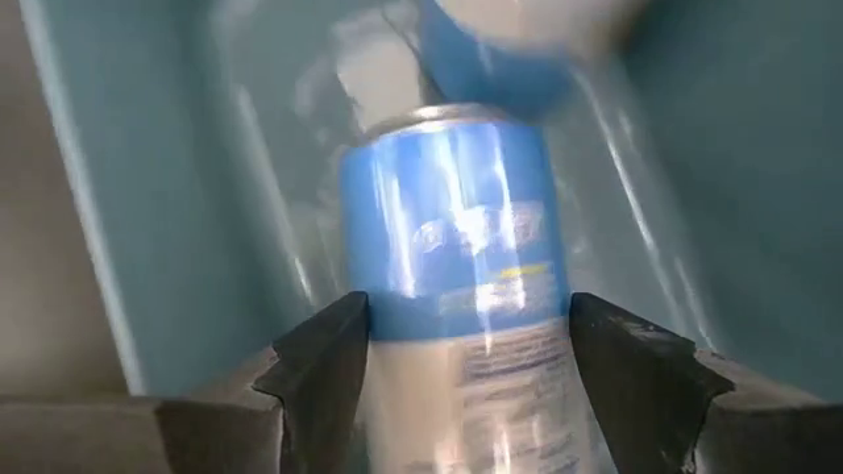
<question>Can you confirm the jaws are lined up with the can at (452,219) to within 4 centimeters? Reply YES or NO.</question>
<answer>YES</answer>
